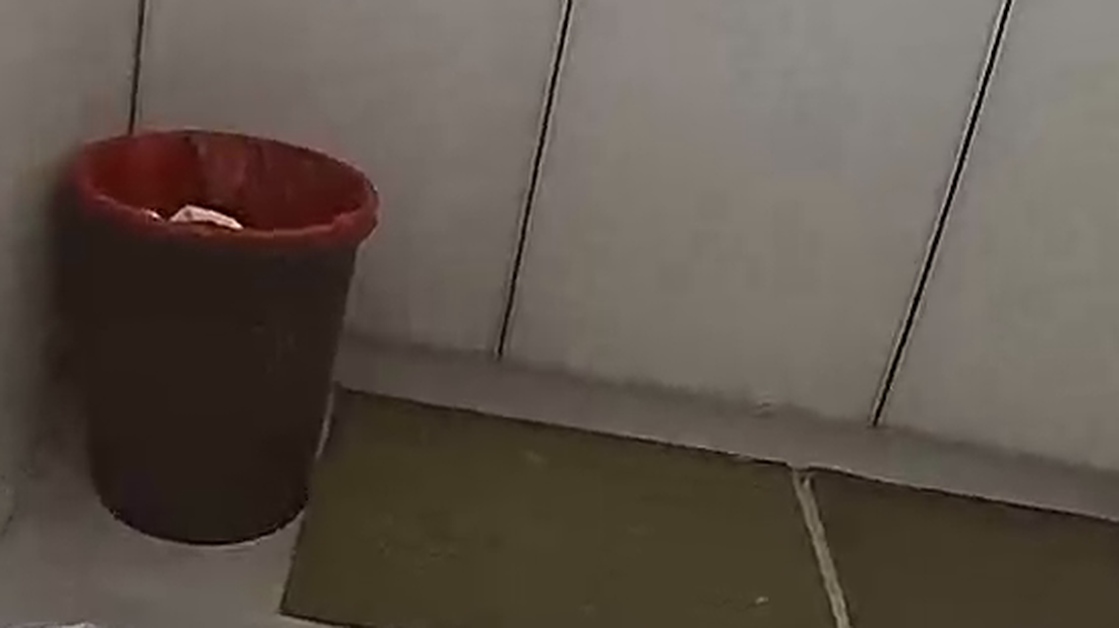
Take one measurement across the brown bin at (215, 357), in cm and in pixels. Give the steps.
Actual size: about 36.8 cm
Edge pixels: (136, 529), (237, 133)
Size in pixels = sqrt((237 - 136)^2 + (529 - 133)^2) = 409 px
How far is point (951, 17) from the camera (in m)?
1.091
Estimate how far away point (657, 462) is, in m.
1.326
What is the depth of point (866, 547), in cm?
125.4
